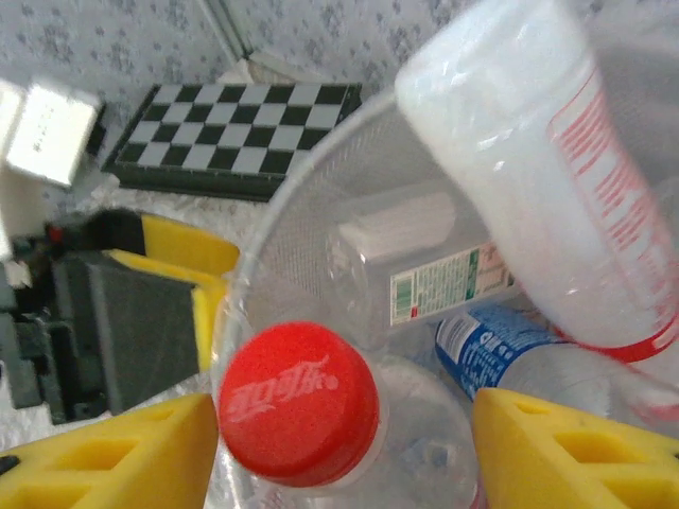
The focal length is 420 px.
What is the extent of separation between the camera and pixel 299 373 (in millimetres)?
76

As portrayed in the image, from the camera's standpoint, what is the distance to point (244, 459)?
0.07m

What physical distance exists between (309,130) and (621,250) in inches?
17.95

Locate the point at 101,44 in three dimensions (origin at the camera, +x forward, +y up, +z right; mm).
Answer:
(600, 309, -351)

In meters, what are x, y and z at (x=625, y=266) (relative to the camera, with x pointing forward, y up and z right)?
(0.137, -0.004, 0.095)

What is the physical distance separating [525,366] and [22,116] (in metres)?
0.23

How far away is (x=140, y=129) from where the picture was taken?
0.62m

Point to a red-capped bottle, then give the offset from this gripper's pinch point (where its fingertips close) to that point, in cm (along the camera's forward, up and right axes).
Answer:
[299, 404], offset (-2.0, 0.9, -0.8)

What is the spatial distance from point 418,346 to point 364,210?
7.9 cm

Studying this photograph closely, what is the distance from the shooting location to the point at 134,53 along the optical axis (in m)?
0.64

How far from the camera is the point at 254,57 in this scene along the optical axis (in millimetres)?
735

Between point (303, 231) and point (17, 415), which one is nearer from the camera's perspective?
point (303, 231)

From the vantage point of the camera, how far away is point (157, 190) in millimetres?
608

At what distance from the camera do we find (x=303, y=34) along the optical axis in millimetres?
610

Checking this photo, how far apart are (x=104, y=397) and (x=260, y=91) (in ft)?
1.74

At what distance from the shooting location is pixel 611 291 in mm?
142

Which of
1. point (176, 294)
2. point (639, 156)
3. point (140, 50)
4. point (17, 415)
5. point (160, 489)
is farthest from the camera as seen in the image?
point (140, 50)

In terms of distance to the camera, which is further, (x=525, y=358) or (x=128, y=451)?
(x=525, y=358)
